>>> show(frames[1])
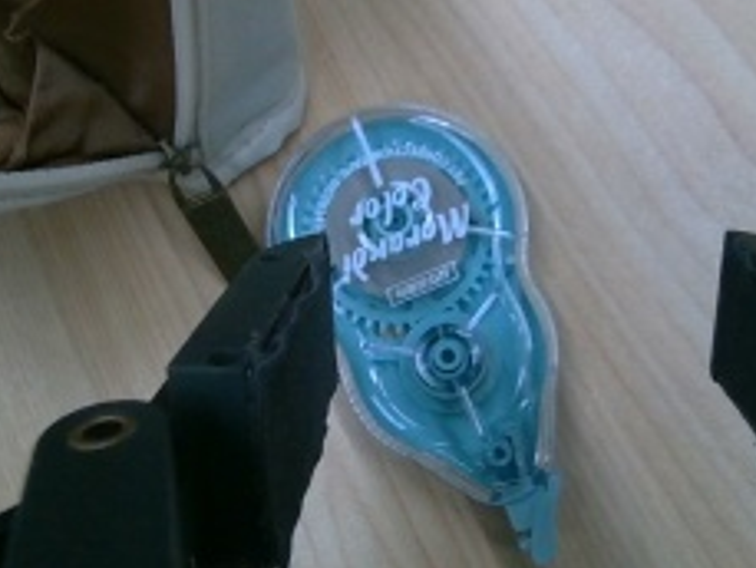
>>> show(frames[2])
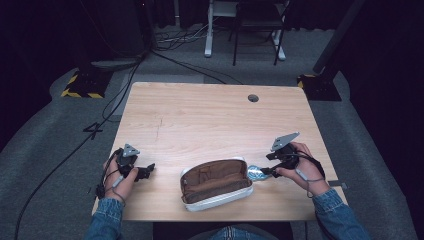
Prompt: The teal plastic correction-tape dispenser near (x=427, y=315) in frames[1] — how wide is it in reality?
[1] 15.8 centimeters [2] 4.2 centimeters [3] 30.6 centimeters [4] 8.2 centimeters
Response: 2

